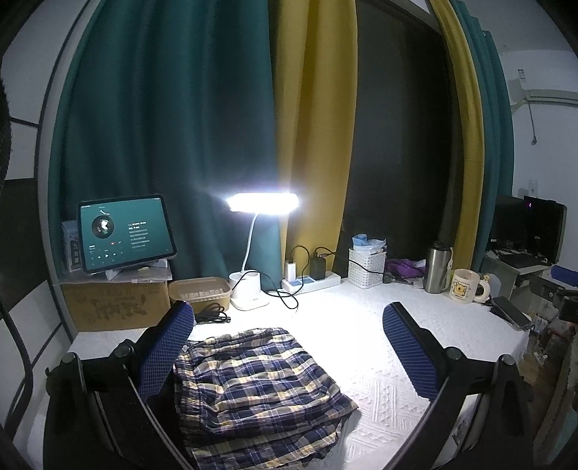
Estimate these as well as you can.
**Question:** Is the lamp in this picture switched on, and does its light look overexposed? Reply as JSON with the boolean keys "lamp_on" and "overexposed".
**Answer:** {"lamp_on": true, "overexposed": true}

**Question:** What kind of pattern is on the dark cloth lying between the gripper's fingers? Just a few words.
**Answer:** A plaid check pattern

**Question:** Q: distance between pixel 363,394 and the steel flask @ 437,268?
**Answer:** ~48.3 centimeters.

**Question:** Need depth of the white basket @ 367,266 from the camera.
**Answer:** ~67.9 centimeters.

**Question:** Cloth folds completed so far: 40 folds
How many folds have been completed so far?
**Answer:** So far, 40 folds have been completed.

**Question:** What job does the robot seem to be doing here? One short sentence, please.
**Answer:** It seems to be handling or folding a piece of cloth on the table.

